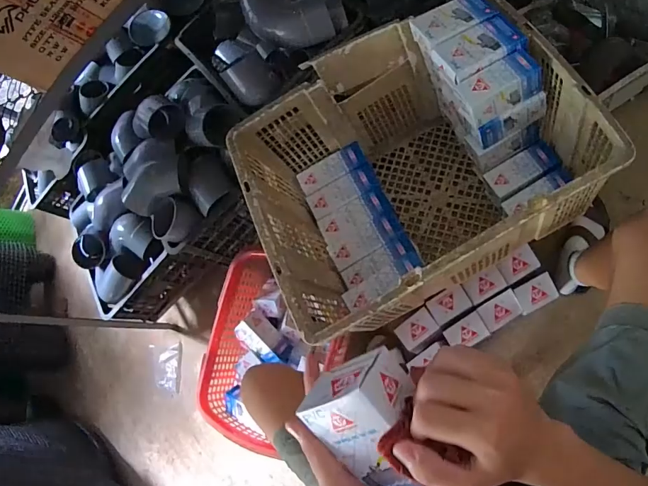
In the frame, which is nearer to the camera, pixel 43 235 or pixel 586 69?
pixel 586 69

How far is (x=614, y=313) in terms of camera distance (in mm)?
462

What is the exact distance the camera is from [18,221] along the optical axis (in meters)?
1.622

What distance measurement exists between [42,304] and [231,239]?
1242mm

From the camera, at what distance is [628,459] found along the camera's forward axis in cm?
38.6

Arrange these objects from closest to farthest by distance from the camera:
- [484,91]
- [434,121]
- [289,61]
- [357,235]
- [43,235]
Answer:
1. [484,91]
2. [357,235]
3. [434,121]
4. [289,61]
5. [43,235]

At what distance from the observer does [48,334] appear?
4.523 feet

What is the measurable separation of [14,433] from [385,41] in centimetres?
154.6

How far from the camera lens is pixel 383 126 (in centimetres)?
79.0

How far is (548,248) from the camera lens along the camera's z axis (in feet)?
2.960

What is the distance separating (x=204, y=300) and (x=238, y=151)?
726mm

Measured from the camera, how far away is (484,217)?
2.402 ft

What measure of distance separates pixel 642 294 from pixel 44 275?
2.053m

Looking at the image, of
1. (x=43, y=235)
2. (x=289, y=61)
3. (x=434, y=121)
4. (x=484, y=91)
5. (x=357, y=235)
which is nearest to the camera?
(x=484, y=91)

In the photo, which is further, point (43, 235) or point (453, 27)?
point (43, 235)

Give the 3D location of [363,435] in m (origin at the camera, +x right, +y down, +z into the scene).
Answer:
(0.026, 0.132, 0.279)

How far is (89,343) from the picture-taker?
55.51 inches

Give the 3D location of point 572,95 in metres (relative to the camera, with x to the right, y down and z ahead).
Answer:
(0.329, -0.215, 0.500)

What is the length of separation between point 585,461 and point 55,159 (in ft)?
2.744

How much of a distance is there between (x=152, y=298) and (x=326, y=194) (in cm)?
62.0

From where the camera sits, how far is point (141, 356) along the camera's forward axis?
4.451 ft

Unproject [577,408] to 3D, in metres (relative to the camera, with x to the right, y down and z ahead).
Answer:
(0.322, 0.201, 0.453)

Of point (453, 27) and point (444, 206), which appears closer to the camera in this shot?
point (453, 27)
